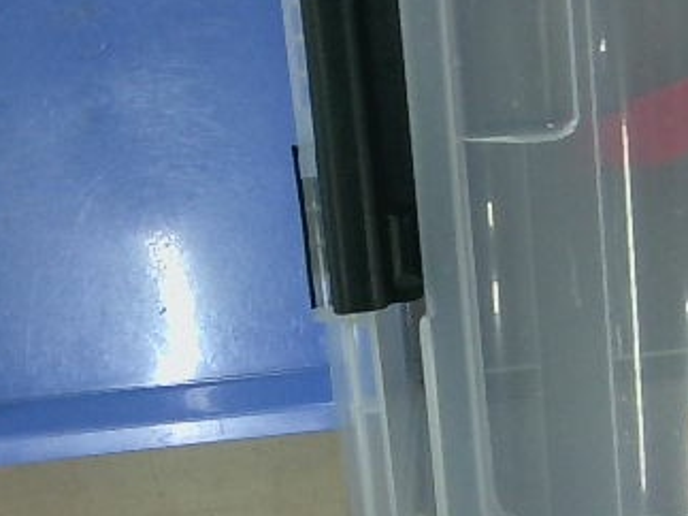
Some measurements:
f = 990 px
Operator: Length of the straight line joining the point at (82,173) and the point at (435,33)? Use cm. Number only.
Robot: 23.3
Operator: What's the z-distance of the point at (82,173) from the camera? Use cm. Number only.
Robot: 47.9
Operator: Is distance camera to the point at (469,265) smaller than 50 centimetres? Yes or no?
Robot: yes
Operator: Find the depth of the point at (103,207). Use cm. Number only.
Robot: 48.1
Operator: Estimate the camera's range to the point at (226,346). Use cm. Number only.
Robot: 48.9
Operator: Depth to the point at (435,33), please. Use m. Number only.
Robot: 0.306
